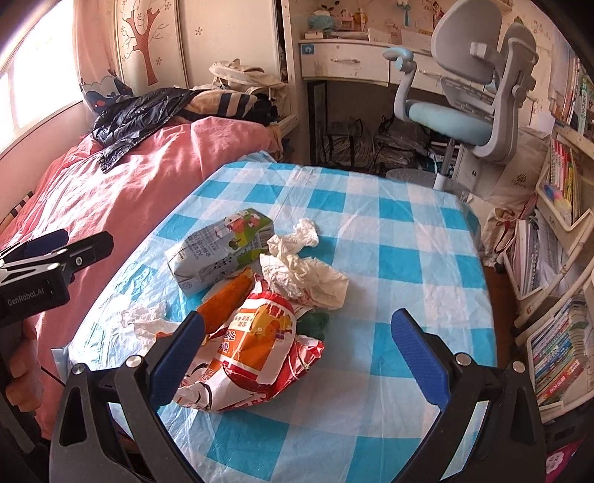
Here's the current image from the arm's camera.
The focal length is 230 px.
[INFO] the surface at (439, 214) distance from lens: 31.4 cm
[INFO] nearer the camera, the surface at (339, 165) or the surface at (313, 86): the surface at (313, 86)
[INFO] camera depth of the surface at (205, 233): 23.0 cm
[INFO] the surface at (187, 419) distance from viewpoint: 13.9 cm
[INFO] real distance the surface at (165, 120) to the surface at (313, 86): 82.4 cm
[INFO] the surface at (437, 120) depth (from camera): 47.2 cm
